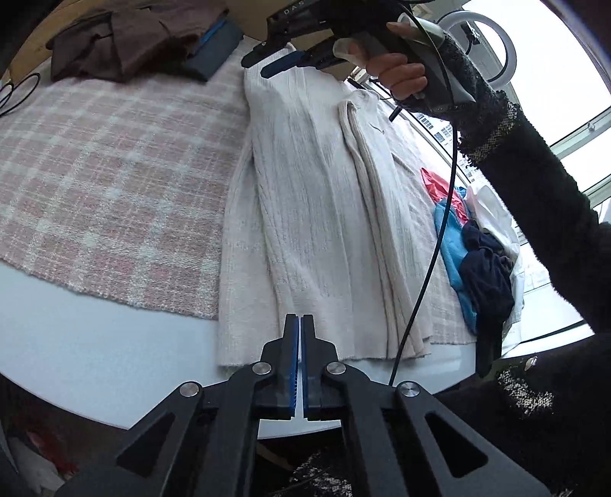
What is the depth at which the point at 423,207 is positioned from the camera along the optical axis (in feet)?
1.340

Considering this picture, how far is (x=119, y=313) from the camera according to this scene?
0.117m

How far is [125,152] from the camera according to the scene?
152 mm

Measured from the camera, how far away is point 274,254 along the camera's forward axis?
0.182m

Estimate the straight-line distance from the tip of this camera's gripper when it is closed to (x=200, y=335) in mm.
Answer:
73

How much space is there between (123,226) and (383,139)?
43.4cm

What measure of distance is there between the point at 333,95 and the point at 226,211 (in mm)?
377

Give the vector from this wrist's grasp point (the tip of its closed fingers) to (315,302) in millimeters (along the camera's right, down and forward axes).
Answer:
(10, 1, 55)

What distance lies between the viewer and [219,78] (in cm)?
24.9

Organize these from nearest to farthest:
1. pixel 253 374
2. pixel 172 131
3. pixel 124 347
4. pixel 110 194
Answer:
pixel 253 374 → pixel 124 347 → pixel 110 194 → pixel 172 131

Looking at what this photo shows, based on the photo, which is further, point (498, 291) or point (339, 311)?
point (498, 291)

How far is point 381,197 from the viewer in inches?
10.89

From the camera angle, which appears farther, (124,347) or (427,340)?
(427,340)

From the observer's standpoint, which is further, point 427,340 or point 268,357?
point 427,340

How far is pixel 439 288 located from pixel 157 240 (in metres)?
0.395

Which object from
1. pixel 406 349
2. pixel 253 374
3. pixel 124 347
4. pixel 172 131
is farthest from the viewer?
pixel 406 349

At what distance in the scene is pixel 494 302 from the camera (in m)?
0.363

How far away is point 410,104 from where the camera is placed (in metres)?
0.179

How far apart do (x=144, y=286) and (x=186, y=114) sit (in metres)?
0.190

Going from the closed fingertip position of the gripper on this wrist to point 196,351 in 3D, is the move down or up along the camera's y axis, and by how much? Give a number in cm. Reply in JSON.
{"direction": "down", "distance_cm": 2.8}

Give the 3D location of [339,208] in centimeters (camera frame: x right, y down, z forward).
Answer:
(3.9, -5.4, 24.9)

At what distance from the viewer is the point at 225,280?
0.530ft

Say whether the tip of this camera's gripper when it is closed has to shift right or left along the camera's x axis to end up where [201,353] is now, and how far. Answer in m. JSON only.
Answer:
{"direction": "left", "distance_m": 0.068}

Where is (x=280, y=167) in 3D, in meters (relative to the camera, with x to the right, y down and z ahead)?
(-0.022, -0.089, 0.219)

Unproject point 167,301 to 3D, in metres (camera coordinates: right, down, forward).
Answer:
(-0.092, 0.030, 0.139)

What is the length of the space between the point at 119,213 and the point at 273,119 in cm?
19.6

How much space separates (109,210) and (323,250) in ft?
0.619
